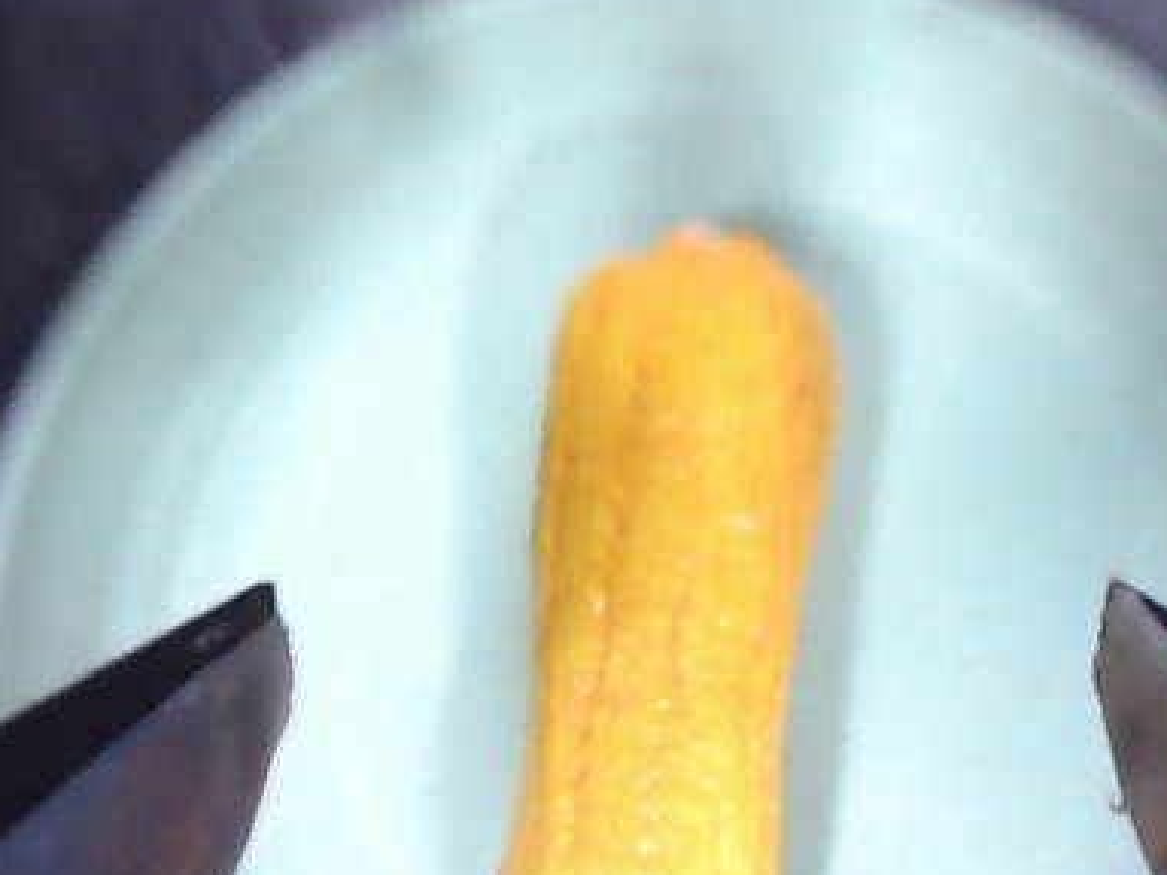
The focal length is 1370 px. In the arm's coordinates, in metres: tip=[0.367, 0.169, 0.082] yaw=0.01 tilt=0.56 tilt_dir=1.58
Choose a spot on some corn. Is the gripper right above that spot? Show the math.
Corn: at (676, 630)
Going straight down, the gripper lands at: (691, 620)
Offset right in the image ≈ -0.002 m
Offset up in the image ≈ -0.002 m
Image right, in the arm's axes = (cos(yaw), sin(yaw)) = (cos(0.01), sin(0.01)) = (1.000, 0.010)
Image up, in the arm's axes = (-sin(yaw), cos(yaw)) = (-0.010, 1.000)
Move = offset right × image right + offset up × image up = -0.002 × (1.000, 0.010) + (-0.002) × (-0.010, 1.000) = (-0.002, -0.002) m
Target = tip + move = (0.367, 0.169) + (-0.002, -0.002) = (0.365, 0.167) m
Length of the move = √((-0.002)² + (-0.002)²) = 0.003 m
Lined up (within 0.02 m)? 0.003 < 0.02, so yes
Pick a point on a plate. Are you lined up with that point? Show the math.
Plate: at (1129, 238)
Going straight down, the gripper lands at: (691, 620)
Offset right in the image ≈ 0.064 m
Offset up in the image ≈ 0.055 m
Image right, in the arm's axes = (cos(yaw), sin(yaw)) = (cos(0.01), sin(0.01)) = (1.000, 0.010)
Image up, in the arm's axes = (-sin(yaw), cos(yaw)) = (-0.010, 1.000)
Move = offset right × image right + offset up × image up = 0.064 × (1.000, 0.010) + 0.055 × (-0.010, 1.000) = (0.063, 0.056) m
Target = tip + move = (0.367, 0.169) + (0.063, 0.056) = (0.430, 0.225) m
Length of the move = √(0.063² + 0.056²) = 0.084 m
Lined up (within 0.02 m)? 0.084 ≥ 0.02, so no
